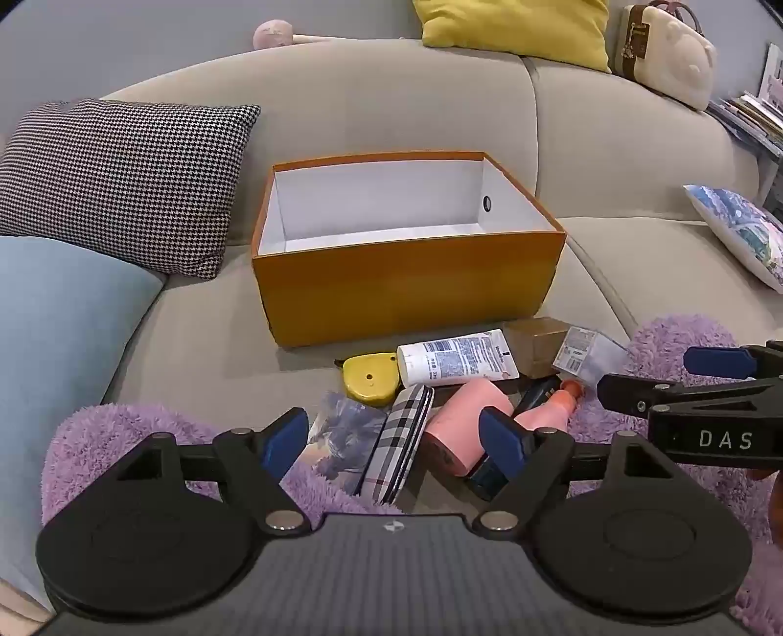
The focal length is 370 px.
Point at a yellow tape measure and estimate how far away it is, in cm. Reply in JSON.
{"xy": [371, 378], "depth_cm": 32.5}
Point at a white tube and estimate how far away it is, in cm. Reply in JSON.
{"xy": [452, 361], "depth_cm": 32.2}
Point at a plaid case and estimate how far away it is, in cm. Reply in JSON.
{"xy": [384, 478], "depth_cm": 24.5}
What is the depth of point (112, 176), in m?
0.34
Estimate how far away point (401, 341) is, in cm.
36.9
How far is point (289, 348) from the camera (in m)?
0.36
